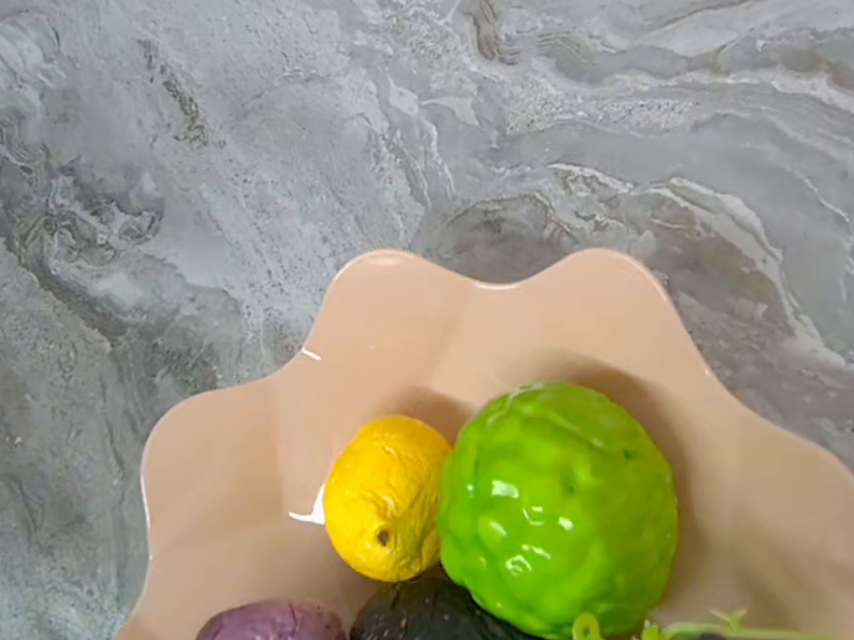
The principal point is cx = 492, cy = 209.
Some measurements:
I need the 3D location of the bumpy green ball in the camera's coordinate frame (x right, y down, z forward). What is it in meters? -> 0.031, 0.078, 0.230
